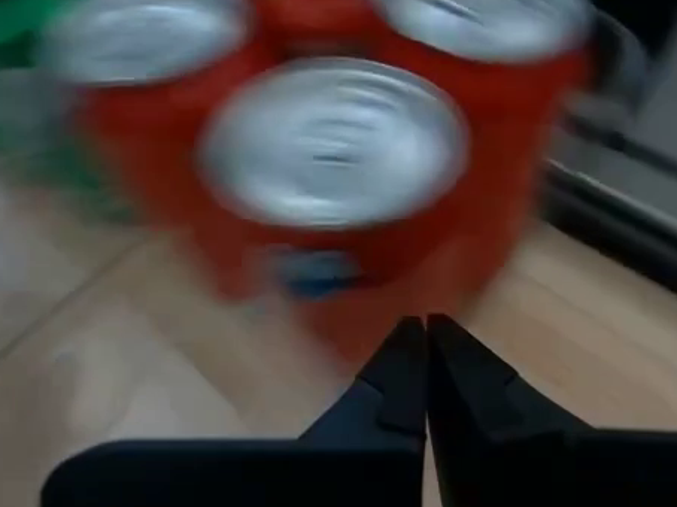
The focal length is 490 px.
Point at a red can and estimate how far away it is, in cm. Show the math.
Location: (319, 18)
Endpoints: (260, 18), (378, 18)
Size in the image = 378 − 260 = 118 px
Real size ≈ 3.7 cm
Distance = focal length × real size / size in the image = 490 × 3.7 / 118 = 15.4 cm
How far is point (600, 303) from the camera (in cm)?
22.1
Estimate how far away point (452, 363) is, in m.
0.08
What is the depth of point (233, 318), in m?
0.23
